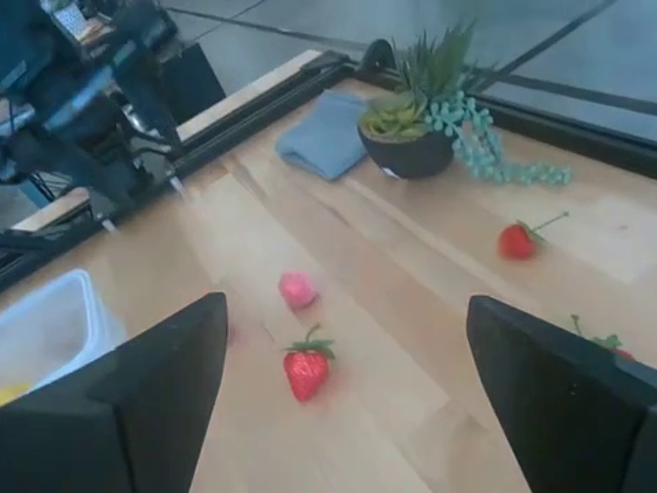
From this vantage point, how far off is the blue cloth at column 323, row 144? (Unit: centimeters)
53.7 cm
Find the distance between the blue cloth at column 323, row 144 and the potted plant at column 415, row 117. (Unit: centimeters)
15.1 cm
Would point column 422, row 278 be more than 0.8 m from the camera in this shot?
no
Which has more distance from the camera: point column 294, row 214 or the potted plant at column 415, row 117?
point column 294, row 214
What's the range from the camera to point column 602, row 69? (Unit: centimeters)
206.1 cm
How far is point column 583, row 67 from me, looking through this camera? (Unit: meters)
2.122 m
